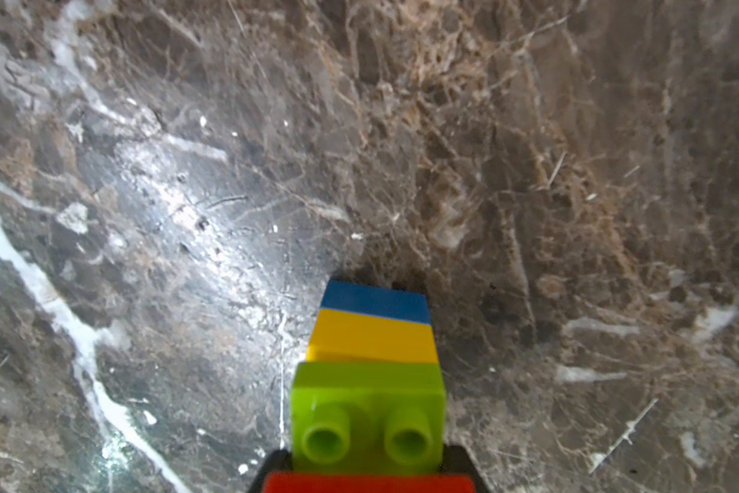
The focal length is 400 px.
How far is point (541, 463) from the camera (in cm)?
14.6
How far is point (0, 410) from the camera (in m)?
0.151
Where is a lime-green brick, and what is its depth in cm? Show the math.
Pixel: (366, 410)
Endpoints: (291, 418), (443, 418)
Span in the image = 443 - 291 = 152 px
Actual span: about 3.1 cm
Depth = focal length * actual span / span in the image = 400 * 3.1 / 152 = 8.2 cm
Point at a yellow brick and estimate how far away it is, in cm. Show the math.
Pixel: (351, 337)
Endpoints: (312, 335), (433, 336)
Span in the image = sqrt((433 - 312)^2 + (336 - 335)^2) = 121 px
Actual span: about 3.1 cm
Depth = focal length * actual span / span in the image = 400 * 3.1 / 121 = 10.2 cm
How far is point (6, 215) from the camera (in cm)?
12.9
